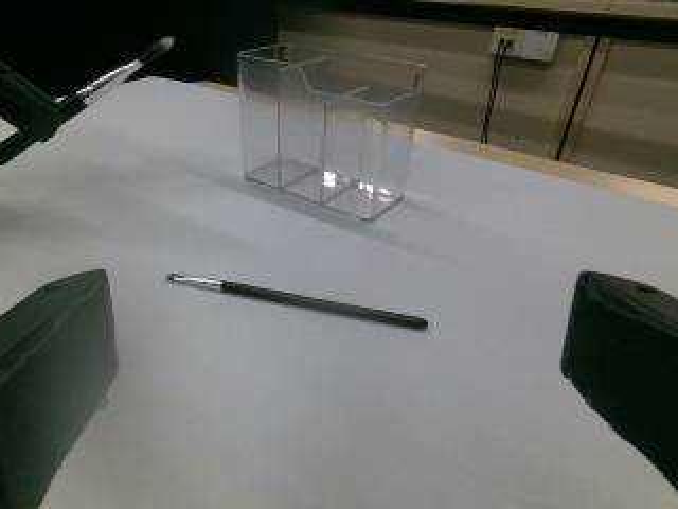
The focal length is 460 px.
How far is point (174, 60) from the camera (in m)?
1.14
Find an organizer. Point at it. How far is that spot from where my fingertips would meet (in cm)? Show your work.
Where the fingertips would meet: at (332, 280), depth ≈ 11.2 cm
Organizer: at (329, 100), depth ≈ 30.5 cm
Ahead = object depth − fingertip depth = 30.5 − 11.2 = 19.3 cm
Right of the fingertips ≈ 1.4 cm
Down from the fingertips ≈ -10.8 cm
Distance = √(ahead² + right² + down²) = √(19.3² + 1.4² + (-10.8)²) = 22.2 cm
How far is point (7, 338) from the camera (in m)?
0.06
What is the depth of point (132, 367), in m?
0.22
